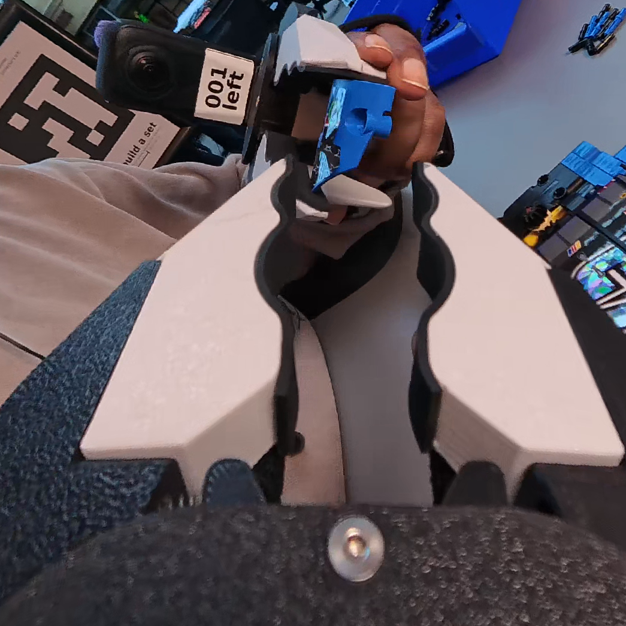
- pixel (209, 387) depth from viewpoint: 0.08 m
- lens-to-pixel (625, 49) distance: 0.29 m
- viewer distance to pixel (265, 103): 0.23 m
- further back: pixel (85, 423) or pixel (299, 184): pixel (299, 184)
